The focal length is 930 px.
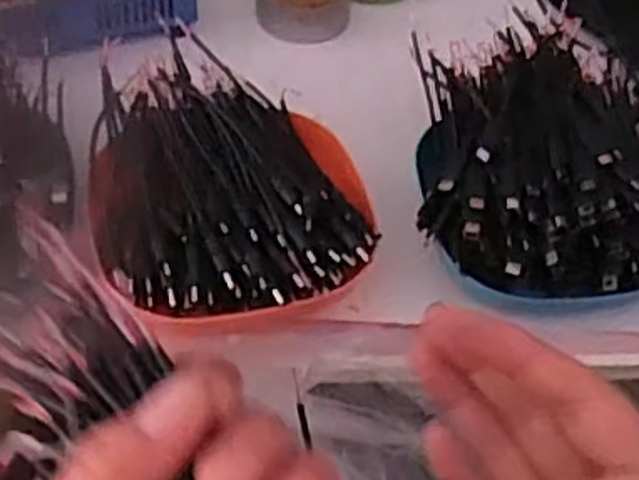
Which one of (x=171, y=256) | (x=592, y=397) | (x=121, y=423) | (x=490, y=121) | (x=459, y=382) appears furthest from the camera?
(x=490, y=121)

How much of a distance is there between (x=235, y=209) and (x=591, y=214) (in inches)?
6.68

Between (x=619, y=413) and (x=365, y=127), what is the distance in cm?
32.0

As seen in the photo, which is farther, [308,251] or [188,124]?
[188,124]

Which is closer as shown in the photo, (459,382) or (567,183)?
(459,382)

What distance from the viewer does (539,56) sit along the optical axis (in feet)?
1.67

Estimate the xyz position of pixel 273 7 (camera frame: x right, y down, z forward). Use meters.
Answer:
(-0.030, -0.152, 0.611)

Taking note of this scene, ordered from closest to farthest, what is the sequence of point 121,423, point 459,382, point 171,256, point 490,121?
point 121,423
point 459,382
point 171,256
point 490,121

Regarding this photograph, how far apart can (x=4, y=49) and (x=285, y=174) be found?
17.9cm

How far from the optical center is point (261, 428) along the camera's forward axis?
232 millimetres

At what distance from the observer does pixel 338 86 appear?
59.6cm

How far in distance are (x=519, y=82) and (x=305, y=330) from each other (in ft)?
0.56

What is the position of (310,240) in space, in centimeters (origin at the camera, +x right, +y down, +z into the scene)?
(-0.4, 0.0, 44.0)

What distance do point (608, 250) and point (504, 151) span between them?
70 mm

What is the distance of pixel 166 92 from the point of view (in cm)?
50.1

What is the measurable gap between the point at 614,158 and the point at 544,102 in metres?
0.05

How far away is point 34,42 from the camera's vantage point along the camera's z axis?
534mm

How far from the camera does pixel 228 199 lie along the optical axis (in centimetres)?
45.7

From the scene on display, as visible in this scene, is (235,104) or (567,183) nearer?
(567,183)

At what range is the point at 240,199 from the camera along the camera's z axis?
0.46 meters

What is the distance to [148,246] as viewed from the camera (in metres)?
0.43

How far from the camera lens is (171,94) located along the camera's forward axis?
500 mm

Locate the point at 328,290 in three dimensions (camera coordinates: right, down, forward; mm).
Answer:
(4, 24, 447)
